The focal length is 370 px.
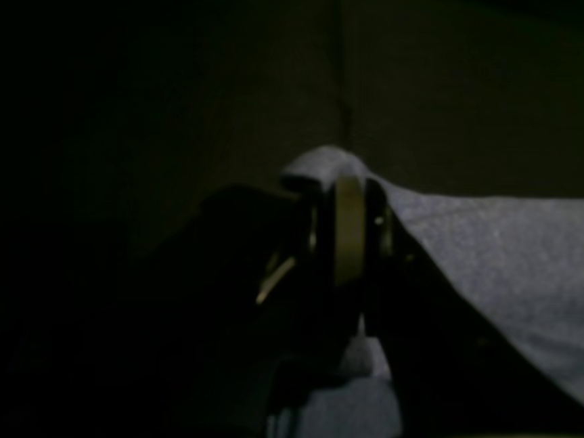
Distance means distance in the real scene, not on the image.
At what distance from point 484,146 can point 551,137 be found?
6.9 cm

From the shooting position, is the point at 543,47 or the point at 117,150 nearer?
the point at 117,150

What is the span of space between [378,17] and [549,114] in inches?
6.26

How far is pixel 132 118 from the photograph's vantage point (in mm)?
214

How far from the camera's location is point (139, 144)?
0.207 m

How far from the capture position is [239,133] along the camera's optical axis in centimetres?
22.1

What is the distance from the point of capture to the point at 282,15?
27.0 centimetres

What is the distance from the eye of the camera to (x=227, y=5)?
265 mm

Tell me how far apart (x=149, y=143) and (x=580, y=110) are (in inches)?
13.19

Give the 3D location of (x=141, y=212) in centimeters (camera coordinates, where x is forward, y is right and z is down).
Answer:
(19.1, -7.3, -0.3)

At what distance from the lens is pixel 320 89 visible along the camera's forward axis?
0.806 feet

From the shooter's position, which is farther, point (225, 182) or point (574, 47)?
point (574, 47)

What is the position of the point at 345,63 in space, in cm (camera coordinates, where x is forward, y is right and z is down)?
(26.0, 3.8, -11.0)

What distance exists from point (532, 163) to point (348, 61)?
0.503 feet

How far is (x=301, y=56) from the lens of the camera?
10.06 inches

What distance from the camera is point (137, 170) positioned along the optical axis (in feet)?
0.658

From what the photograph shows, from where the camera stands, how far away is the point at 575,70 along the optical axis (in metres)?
0.308

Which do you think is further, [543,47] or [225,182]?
[543,47]

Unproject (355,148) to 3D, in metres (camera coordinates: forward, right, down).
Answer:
(0.230, 0.040, -0.044)

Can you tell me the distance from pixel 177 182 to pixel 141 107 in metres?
0.052

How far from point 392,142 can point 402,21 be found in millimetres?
125
